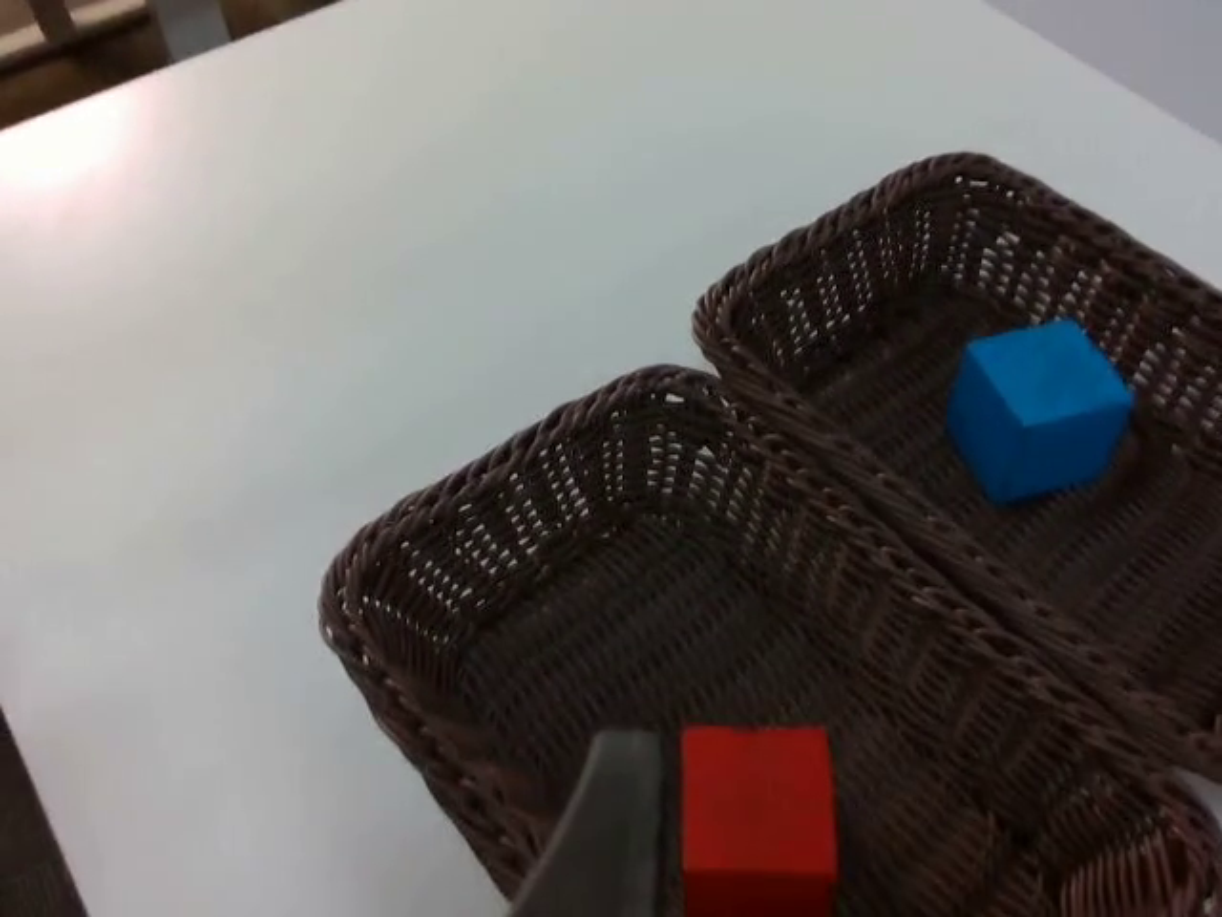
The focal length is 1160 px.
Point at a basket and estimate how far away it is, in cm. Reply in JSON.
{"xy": [842, 325], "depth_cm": 55.6}
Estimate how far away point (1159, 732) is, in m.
0.382
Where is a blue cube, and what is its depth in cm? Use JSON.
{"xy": [1037, 419], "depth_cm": 46.1}
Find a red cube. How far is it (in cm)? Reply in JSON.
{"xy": [757, 784], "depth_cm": 38.1}
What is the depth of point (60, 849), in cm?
43.8
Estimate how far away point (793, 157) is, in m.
0.676
